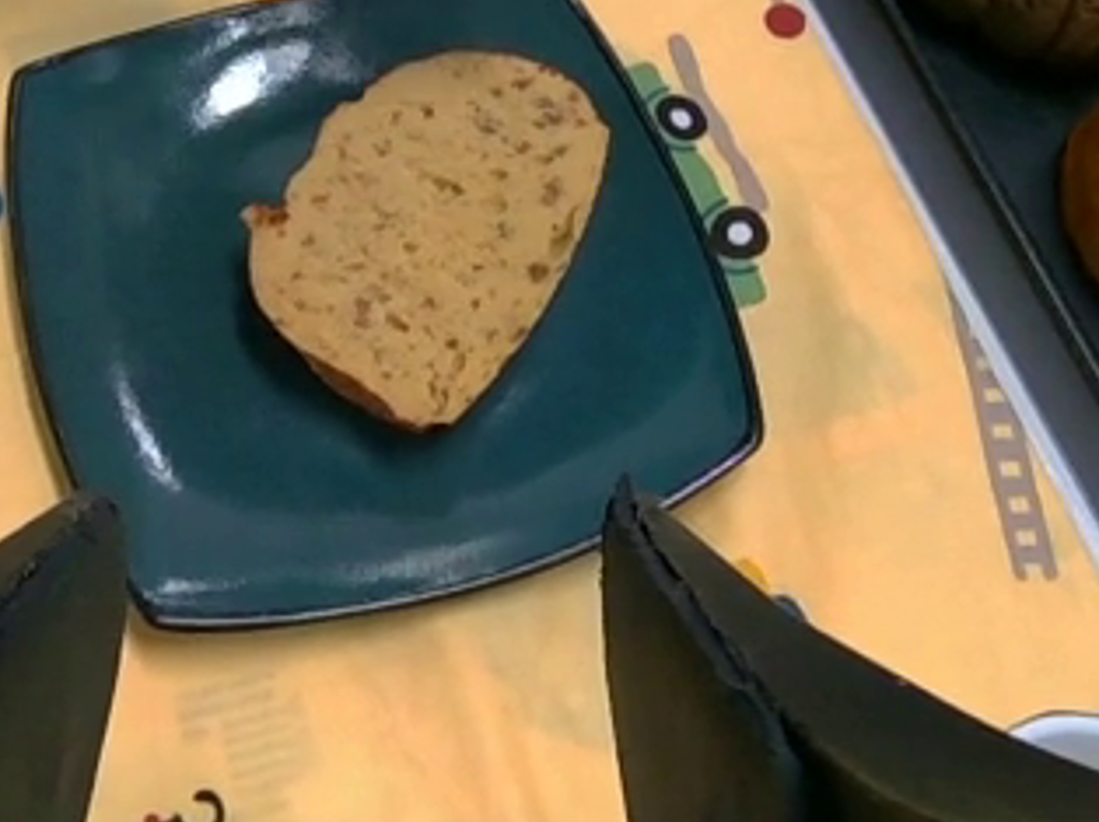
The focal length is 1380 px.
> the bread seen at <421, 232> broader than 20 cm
No
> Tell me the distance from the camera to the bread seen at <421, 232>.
36.4 cm
